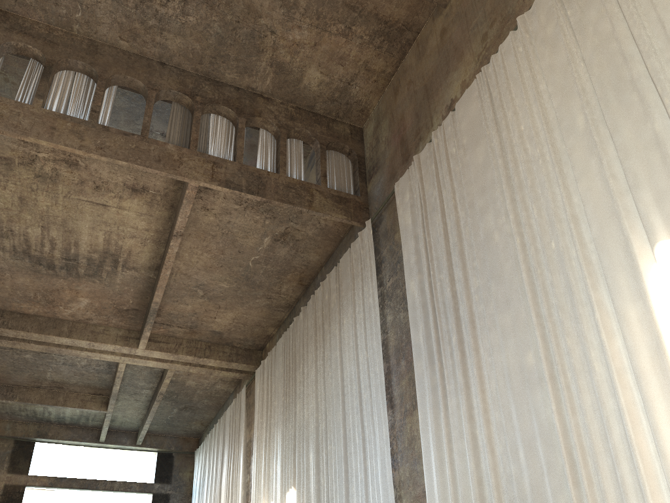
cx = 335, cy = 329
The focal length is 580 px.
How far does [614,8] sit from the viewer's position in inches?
241

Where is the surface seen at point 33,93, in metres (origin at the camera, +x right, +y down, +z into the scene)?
(-5.31, -4.15, 10.13)

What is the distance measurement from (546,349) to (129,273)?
10619 mm

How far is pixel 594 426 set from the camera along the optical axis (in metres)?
5.46

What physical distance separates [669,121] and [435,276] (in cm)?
383

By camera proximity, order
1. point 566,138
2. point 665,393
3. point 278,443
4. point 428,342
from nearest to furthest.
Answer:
1. point 665,393
2. point 566,138
3. point 428,342
4. point 278,443

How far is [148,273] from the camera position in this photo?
13.9 meters

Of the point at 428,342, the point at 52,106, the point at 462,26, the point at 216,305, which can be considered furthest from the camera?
the point at 216,305

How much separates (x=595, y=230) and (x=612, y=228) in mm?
180

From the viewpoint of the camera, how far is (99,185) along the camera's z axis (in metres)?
11.2

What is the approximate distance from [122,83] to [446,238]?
7016 millimetres

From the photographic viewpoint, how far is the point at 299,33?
35.7ft

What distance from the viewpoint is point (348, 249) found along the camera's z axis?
12.1m

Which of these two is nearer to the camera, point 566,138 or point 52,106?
point 566,138

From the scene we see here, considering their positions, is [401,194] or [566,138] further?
[401,194]

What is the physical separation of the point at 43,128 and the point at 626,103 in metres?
8.68

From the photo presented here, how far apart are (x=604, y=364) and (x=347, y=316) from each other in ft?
21.2

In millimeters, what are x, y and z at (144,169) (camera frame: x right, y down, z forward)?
(-3321, -2794, 10048)

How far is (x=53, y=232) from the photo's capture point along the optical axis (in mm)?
12374

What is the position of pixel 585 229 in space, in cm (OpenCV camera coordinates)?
(264, -105, 606)

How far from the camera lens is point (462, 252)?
805 centimetres

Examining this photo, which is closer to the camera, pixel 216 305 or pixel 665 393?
pixel 665 393

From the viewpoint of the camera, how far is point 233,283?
566 inches
